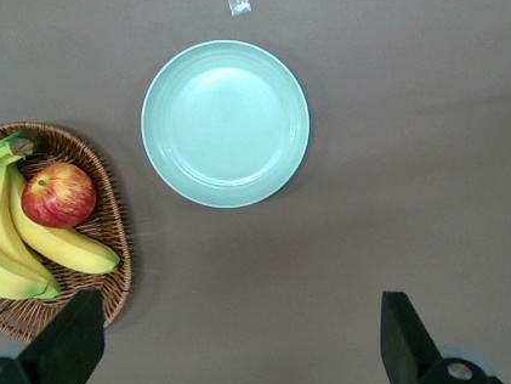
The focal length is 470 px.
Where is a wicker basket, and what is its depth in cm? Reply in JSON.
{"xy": [114, 232], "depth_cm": 56.7}
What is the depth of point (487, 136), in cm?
57.3
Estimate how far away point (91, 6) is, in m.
0.566
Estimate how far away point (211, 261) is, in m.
0.596
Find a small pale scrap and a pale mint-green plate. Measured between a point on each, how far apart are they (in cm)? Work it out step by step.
Small pale scrap: at (239, 3), depth: about 56.2 cm
Pale mint-green plate: at (225, 124), depth: about 57.0 cm
Offset in the image plane: about 14.6 cm
Depth offset = 57.0 - 56.2 = 0.8 cm
Distance = sqrt(offset in the image plane^2 + depth offset^2) = sqrt(14.6^2 + 0.8^2) = 14.6 cm
